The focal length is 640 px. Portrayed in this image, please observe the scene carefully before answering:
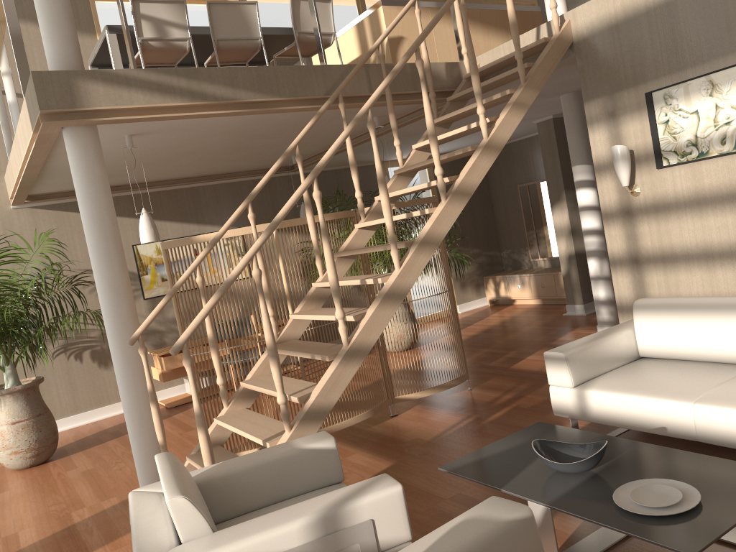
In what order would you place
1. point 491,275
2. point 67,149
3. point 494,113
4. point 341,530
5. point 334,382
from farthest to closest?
point 491,275, point 494,113, point 67,149, point 334,382, point 341,530

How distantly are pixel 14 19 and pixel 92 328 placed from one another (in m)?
3.69

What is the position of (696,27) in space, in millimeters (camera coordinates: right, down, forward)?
(1924, -1453, 3730)

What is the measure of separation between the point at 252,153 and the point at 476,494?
4.43 meters

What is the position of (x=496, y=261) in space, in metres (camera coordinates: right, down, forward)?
(2.03, -0.23, 10.10)

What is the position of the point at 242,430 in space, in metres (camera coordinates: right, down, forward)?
(-0.69, 0.86, 3.52)

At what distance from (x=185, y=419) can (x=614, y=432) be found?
13.3 ft

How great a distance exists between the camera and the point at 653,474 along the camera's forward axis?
99.5 inches

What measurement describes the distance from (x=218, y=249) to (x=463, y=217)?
12.9 ft

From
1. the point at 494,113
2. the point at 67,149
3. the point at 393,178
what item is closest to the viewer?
the point at 67,149

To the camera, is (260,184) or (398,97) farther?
(398,97)

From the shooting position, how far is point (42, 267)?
6.70 metres

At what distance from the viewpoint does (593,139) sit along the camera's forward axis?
14.6 ft

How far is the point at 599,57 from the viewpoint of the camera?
4.30 m

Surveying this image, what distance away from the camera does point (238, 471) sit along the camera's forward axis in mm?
2699

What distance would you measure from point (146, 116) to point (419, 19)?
226 centimetres

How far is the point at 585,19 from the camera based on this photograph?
4.33 metres

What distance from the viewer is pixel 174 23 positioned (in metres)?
4.96

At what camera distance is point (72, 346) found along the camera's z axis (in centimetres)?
682

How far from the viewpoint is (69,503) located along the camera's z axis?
173 inches

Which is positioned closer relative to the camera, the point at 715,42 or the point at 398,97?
the point at 715,42

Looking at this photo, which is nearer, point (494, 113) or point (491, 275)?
point (494, 113)

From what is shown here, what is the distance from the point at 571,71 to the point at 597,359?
2.49m
